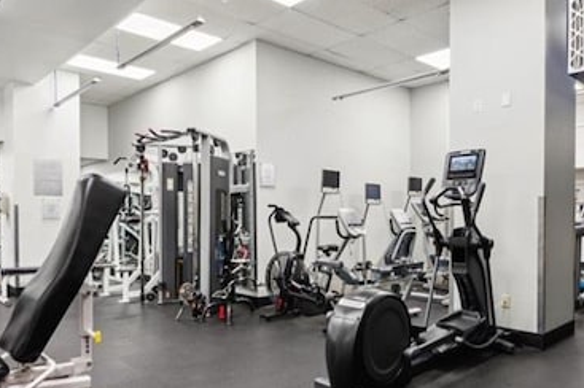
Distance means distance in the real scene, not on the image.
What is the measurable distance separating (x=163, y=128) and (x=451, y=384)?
7.08 meters

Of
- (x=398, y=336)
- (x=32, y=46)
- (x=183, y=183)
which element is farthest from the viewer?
(x=183, y=183)

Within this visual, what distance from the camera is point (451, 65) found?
5.24 meters

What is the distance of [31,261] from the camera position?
23.9 feet

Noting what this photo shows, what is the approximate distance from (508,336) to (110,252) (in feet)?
21.4

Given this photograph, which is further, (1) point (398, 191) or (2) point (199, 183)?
(1) point (398, 191)

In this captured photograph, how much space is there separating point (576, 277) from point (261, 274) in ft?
13.0

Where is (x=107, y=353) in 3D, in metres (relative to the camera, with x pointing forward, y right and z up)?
(4.16, -1.65, -1.44)

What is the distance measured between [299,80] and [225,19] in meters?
1.68

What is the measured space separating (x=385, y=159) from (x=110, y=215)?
7.41m

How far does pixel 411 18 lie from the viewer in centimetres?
629

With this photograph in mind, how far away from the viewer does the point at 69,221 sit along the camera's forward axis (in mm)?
2139

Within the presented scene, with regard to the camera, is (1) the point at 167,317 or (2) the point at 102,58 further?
(2) the point at 102,58

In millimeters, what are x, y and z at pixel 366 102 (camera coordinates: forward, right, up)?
(8725, 1333, 1616)

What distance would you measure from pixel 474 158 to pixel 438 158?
479 centimetres

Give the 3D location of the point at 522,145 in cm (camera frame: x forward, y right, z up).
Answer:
(464, 220, 45)

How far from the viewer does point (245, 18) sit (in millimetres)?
6348

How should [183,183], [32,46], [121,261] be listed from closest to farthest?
[32,46], [183,183], [121,261]

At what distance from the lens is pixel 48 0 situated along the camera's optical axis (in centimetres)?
455

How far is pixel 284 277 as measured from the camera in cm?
594

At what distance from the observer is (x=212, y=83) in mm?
7871

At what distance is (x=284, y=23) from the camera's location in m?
6.50
